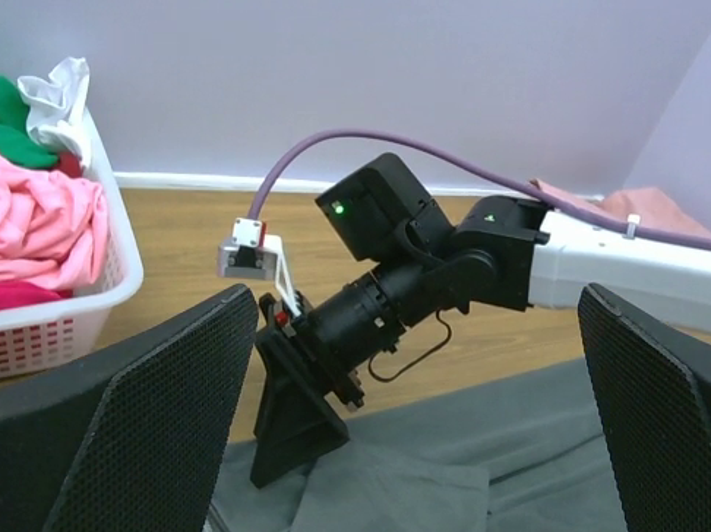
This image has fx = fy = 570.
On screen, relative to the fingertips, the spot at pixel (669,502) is lower.
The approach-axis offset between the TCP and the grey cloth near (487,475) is 77mm.
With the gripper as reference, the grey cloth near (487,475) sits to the right.
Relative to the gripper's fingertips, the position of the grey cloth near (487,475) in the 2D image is lower.
